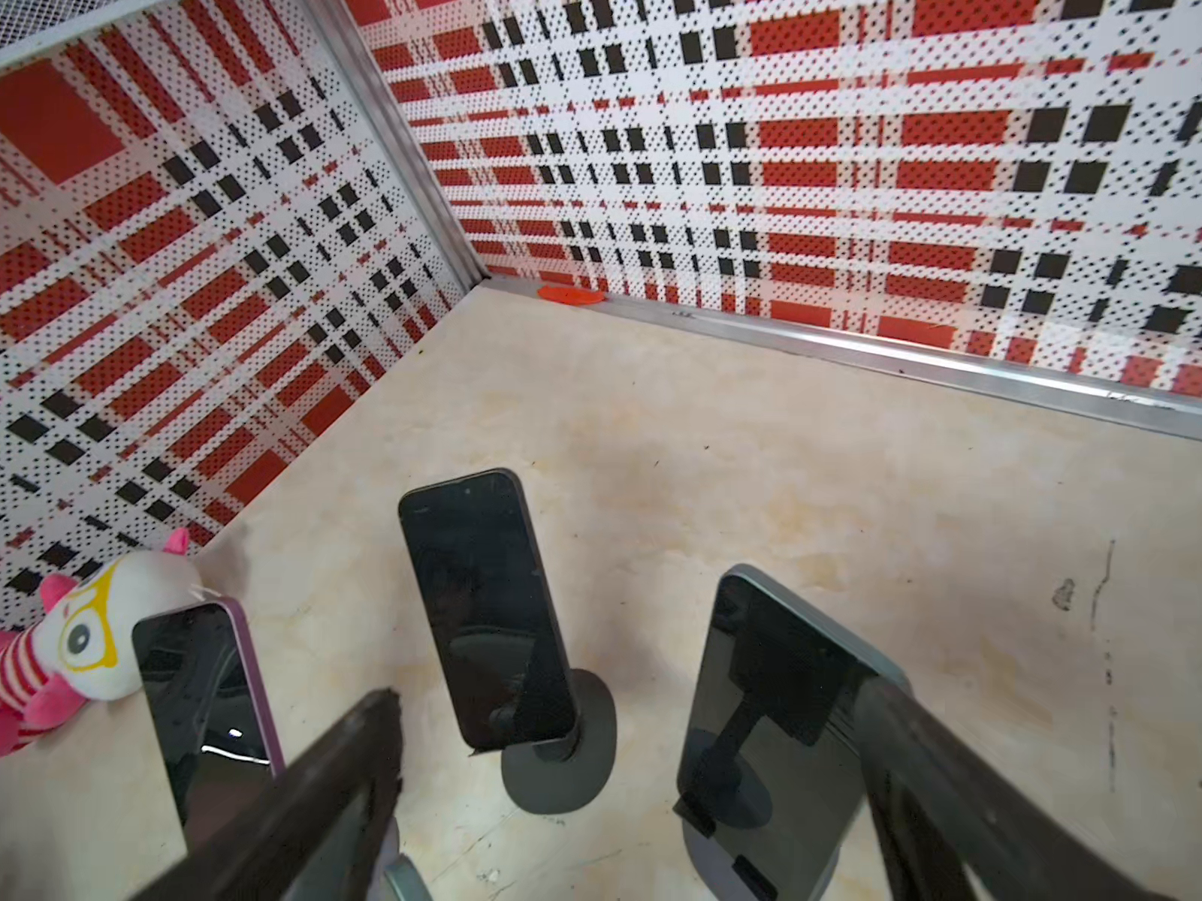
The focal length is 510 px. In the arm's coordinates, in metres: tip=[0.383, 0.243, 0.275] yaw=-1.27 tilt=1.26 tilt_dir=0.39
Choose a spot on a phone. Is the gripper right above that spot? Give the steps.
Phone: pixel (466, 517)
Where the gripper would land: (734, 875)
Error right in the image ≈ -0.114 m
Error up in the image ≈ 0.137 m
Image right, in the arm's axes = (cos(yaw), sin(yaw)) = (cos(-1.27), sin(-1.27)) = (0.296, -0.955)
Image up, in the arm's axes = (-sin(yaw), cos(yaw)) = (0.955, 0.296)
Move = error right · image right + error up · image up = -0.114 · (0.296, -0.955) + 0.137 · (0.955, 0.296) = (0.097, 0.149) m
Goal = tip + move = (0.383, 0.243) + (0.097, 0.149) = (0.480, 0.392) m
Distance to move = √(0.097² + 0.149²) = 0.178 m
Lined up (within 0.02 m)? 0.178 ≥ 0.02, so no
